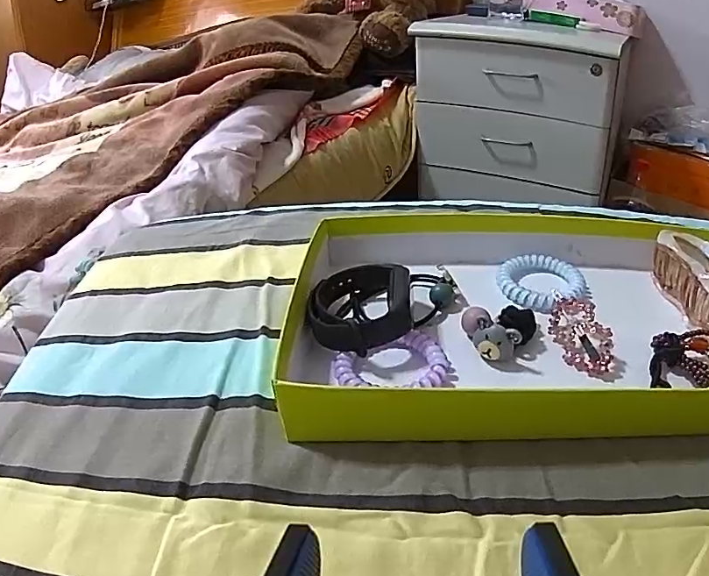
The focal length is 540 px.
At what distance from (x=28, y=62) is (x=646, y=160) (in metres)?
2.025

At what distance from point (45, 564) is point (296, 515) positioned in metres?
0.115

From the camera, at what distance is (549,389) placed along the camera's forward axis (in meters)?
0.195

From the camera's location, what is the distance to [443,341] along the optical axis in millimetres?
271

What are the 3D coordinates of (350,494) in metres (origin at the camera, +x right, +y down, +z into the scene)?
(-0.002, 0.081, 0.201)

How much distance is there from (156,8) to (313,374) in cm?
205.9

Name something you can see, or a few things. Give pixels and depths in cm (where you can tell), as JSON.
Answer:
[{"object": "white nightstand", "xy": [515, 110], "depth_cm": 97.5}, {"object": "blue coil tie", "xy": [540, 278]}, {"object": "striped table", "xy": [164, 494], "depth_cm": 20.7}, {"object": "bear hair tie", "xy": [495, 335]}, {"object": "purple coil tie", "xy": [397, 364]}, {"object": "lime-green tray", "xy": [556, 413], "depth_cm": 20.2}]

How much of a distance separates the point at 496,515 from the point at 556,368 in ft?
0.299

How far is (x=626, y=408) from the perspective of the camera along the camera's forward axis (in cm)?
19.7

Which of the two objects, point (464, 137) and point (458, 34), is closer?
point (458, 34)

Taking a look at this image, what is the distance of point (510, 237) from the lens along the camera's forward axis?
0.326m

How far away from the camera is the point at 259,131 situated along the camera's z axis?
83.0cm

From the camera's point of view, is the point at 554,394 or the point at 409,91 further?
the point at 409,91

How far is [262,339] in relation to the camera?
0.287m

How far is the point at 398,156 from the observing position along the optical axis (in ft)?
3.569

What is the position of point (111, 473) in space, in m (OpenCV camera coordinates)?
(-0.114, 0.079, 0.219)

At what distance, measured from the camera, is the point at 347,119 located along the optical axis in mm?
1015

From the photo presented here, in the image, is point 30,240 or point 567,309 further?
point 30,240
